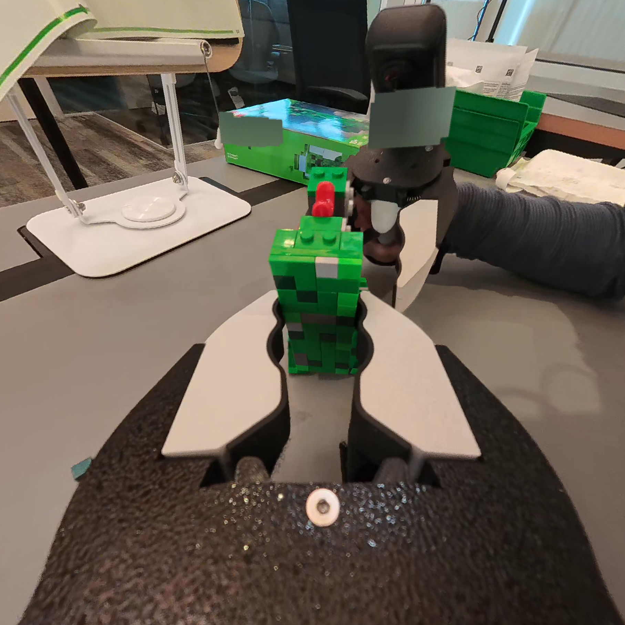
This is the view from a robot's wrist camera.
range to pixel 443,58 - 167 mm
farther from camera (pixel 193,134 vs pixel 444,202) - pixel 193,134
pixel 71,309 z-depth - 257 mm
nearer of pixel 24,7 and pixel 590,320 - pixel 24,7
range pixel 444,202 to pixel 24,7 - 285 mm
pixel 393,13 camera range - 154 mm
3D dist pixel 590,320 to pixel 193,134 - 3133 mm
